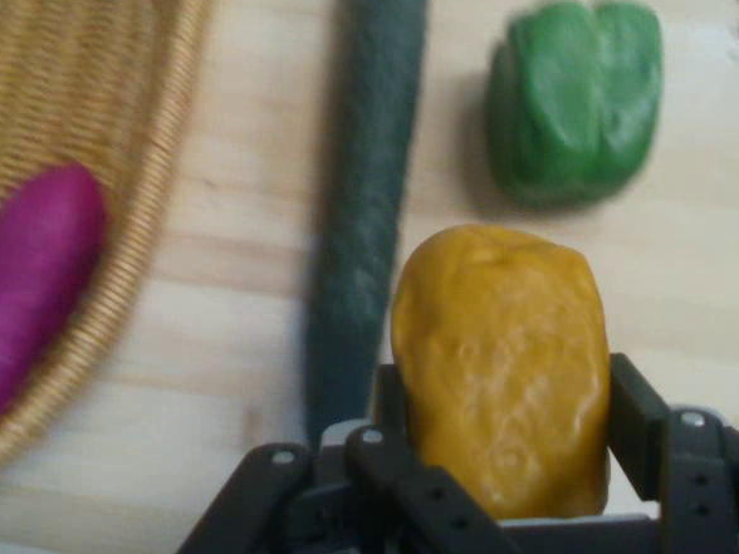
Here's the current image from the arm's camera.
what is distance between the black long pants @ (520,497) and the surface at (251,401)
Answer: Not in view.
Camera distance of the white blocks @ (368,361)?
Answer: Not visible.
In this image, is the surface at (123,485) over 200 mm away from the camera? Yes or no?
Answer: Yes.
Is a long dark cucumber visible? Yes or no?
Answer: Yes.
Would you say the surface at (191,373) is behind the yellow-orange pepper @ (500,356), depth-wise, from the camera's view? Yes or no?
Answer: Yes.
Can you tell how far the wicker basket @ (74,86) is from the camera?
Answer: 361 mm.
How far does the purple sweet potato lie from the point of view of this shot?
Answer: 290 mm.
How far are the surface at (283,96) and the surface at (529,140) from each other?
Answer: 125 mm.
